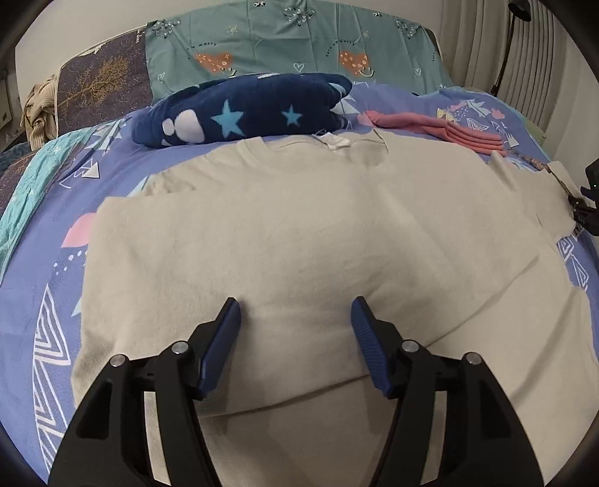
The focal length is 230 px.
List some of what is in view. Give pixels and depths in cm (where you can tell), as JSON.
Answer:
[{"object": "purple patterned cover", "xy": [45, 285]}, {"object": "navy star blanket", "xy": [247, 109], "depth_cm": 25.9}, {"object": "beige t-shirt", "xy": [300, 232], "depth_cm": 14.2}]

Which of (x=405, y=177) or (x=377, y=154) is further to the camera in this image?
(x=377, y=154)

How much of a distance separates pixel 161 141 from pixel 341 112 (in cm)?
37.7

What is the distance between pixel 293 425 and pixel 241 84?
1.196 ft

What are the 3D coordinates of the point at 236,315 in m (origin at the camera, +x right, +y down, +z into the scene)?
(-0.029, 0.034, 0.103)

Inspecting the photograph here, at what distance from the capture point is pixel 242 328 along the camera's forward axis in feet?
0.346

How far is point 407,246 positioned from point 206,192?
0.512 ft

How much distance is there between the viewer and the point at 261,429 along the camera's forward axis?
75 millimetres

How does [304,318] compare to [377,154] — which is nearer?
[304,318]

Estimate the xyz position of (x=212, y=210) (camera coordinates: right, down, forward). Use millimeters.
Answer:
(-61, -24, 159)

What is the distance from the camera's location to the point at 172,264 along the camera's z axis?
12.6 cm

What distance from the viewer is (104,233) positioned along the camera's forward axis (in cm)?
13.1

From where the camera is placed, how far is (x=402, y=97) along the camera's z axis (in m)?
0.564

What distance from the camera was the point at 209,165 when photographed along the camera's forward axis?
0.202 meters

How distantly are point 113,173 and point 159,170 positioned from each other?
0.341ft

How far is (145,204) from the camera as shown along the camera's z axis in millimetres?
157

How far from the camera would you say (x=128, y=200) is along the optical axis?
0.156 meters

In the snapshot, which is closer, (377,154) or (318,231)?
(318,231)
